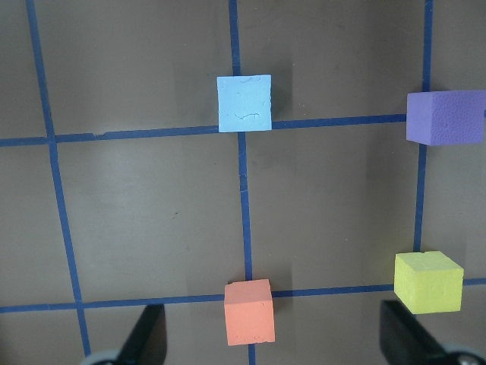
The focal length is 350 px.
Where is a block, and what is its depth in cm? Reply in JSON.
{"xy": [427, 277], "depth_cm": 43.6}
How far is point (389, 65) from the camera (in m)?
0.44
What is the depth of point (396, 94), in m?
0.45
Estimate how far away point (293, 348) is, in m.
0.52
